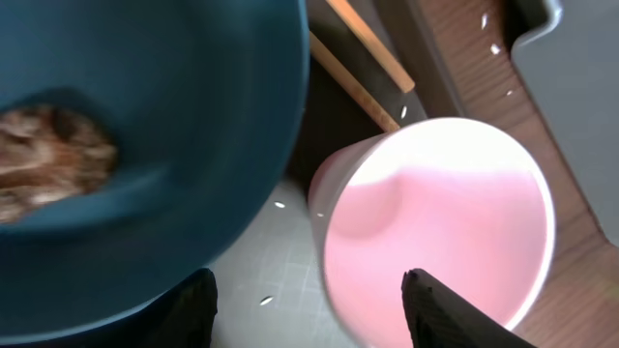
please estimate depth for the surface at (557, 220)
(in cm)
20.3 cm
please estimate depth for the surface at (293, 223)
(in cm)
16.9 cm
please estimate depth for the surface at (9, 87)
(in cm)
13.7 cm
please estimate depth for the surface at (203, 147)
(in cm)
15.2 cm
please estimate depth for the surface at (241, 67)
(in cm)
14.5 cm
